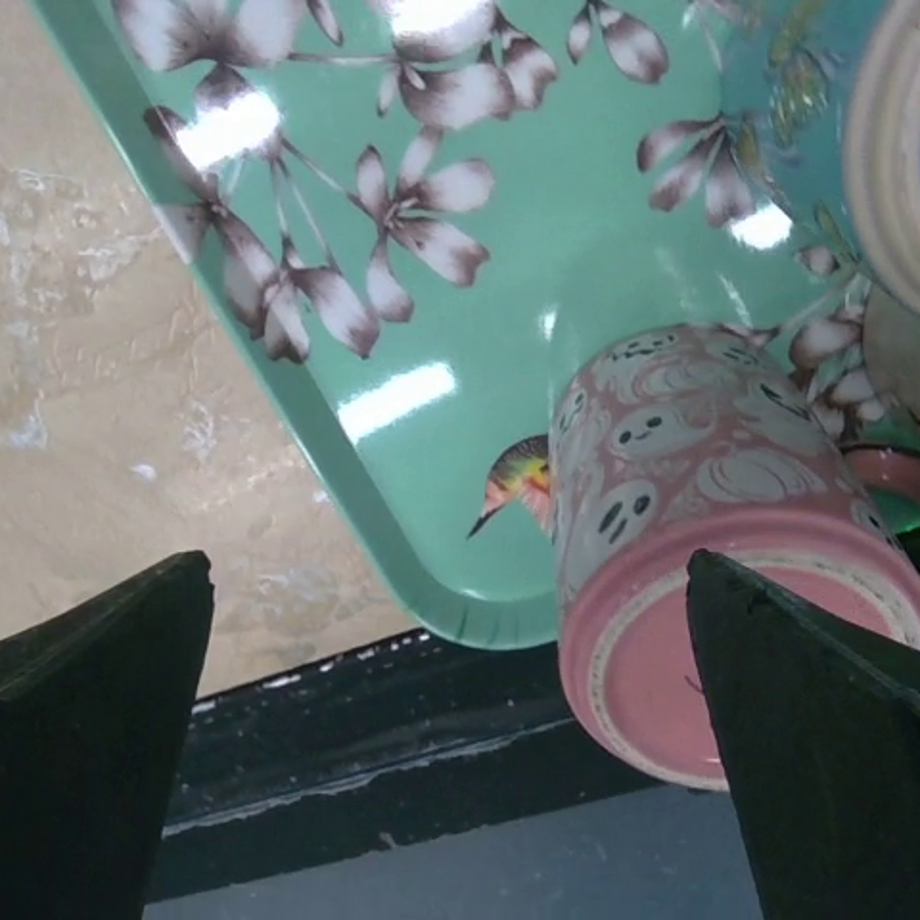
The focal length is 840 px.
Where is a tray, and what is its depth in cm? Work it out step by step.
Position in the image: (447, 186)
Edge pixels: (244, 348), (717, 72)
Span in pixels = √((717 - 244)² + (348 - 72)²) = 548 px
Actual span ≈ 16.7 cm
Distance from the camera = focal length × actual span / span in pixels = 840 × 16.7 / 548 = 25.6 cm
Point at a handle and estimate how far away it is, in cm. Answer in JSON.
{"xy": [897, 470], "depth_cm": 26.6}
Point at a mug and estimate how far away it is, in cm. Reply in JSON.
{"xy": [700, 464], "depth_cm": 19.4}
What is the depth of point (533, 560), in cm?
32.2
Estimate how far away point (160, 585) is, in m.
0.123
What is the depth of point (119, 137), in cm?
24.4
